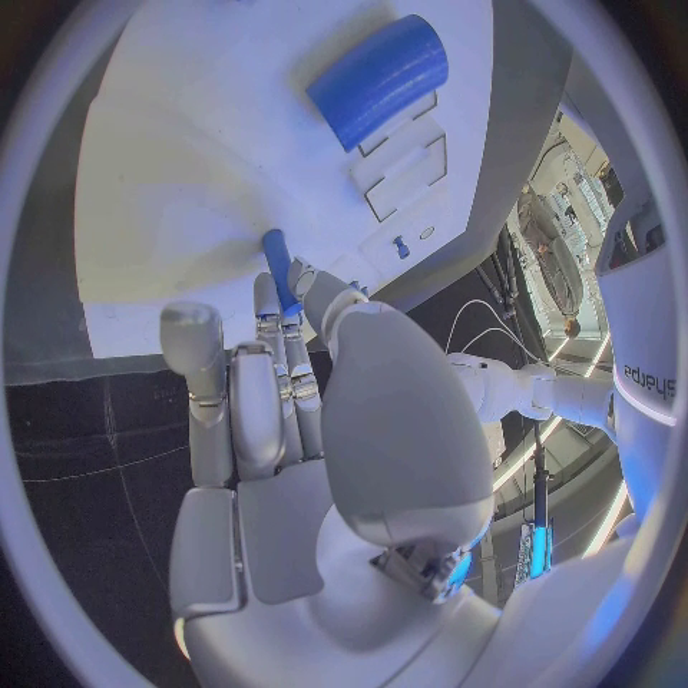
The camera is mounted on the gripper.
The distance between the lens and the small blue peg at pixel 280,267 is 0.119 m.
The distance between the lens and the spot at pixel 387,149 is 0.095 m.
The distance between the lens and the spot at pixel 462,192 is 0.179 m.
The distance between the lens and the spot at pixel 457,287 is 0.648 m.
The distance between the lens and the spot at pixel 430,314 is 0.703 m.
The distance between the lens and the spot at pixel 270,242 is 0.122 m.
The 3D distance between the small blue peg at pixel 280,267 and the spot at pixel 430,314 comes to 0.709 m.
